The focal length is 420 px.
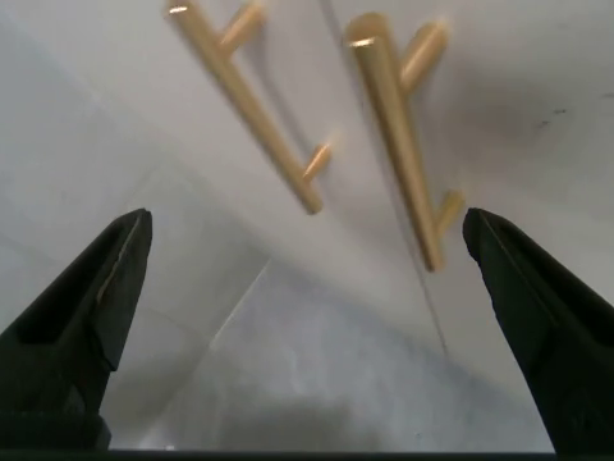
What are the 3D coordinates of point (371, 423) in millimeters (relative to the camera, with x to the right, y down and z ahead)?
(109, 328, 720)

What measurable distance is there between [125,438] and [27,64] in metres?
0.722

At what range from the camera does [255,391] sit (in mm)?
825

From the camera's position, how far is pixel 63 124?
1.607 ft

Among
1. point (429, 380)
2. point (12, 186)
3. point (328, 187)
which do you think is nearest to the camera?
point (328, 187)

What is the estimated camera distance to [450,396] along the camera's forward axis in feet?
2.279

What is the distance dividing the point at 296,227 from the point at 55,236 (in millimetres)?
327

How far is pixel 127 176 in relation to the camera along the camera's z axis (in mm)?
582

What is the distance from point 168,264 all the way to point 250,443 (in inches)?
15.02

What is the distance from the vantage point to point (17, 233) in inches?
19.76

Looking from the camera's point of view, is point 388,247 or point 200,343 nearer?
point 388,247

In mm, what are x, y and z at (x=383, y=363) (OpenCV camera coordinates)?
(135, 236, 758)

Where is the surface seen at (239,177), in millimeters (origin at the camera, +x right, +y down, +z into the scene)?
(-76, -60, 470)

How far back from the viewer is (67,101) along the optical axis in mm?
483

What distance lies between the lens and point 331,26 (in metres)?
0.168

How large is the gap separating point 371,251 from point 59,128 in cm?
40.0

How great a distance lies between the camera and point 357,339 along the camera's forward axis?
79.6 cm

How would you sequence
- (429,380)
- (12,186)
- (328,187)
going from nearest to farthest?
(328,187)
(12,186)
(429,380)

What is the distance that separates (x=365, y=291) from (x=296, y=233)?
13.0 cm

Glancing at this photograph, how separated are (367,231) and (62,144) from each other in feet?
1.303

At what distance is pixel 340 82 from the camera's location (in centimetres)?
19.6

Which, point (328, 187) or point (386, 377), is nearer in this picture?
point (328, 187)

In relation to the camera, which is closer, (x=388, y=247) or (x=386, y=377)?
(x=388, y=247)
